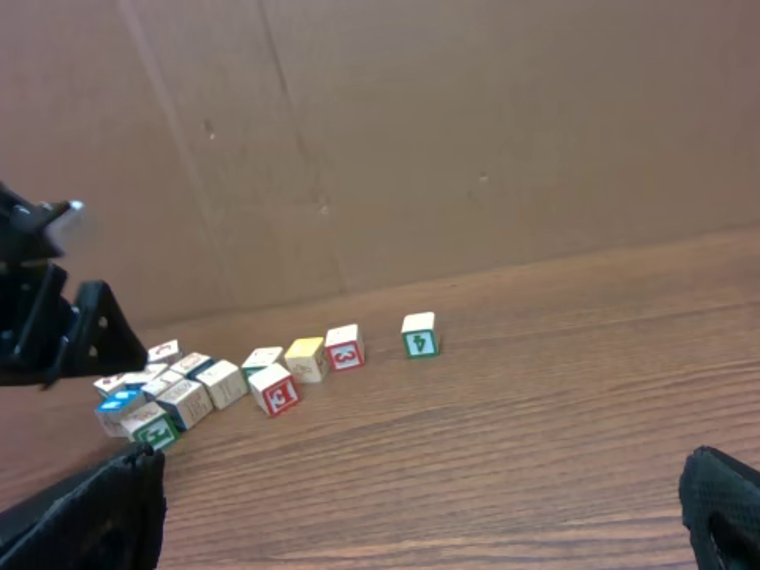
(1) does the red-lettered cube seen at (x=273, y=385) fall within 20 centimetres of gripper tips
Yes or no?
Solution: No
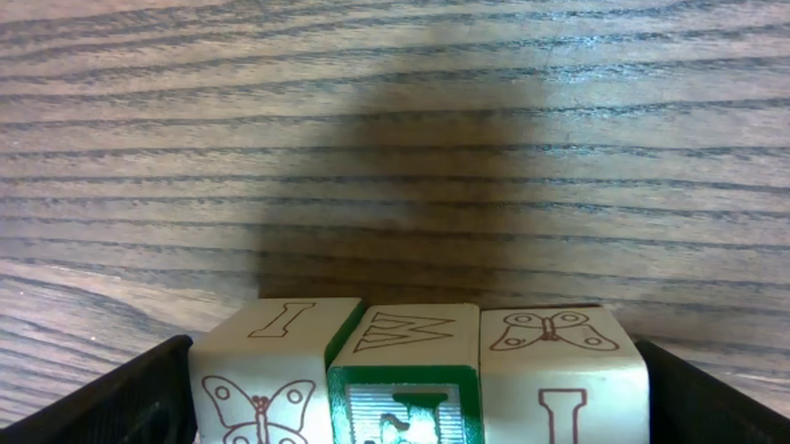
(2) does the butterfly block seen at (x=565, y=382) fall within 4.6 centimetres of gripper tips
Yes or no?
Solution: Yes
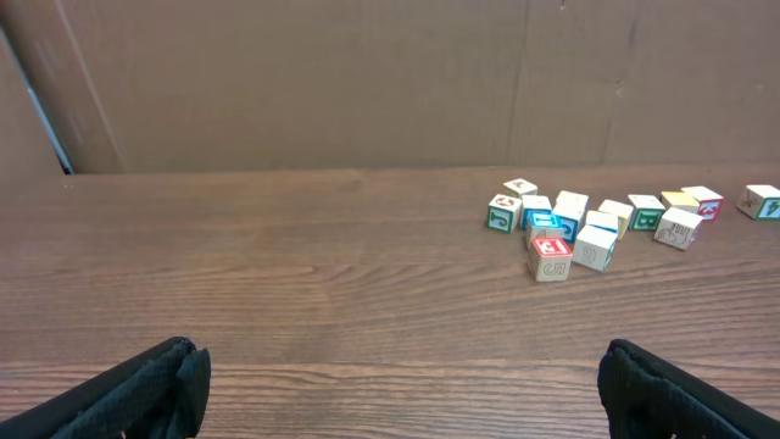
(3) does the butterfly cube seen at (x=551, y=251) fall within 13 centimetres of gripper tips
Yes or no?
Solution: No
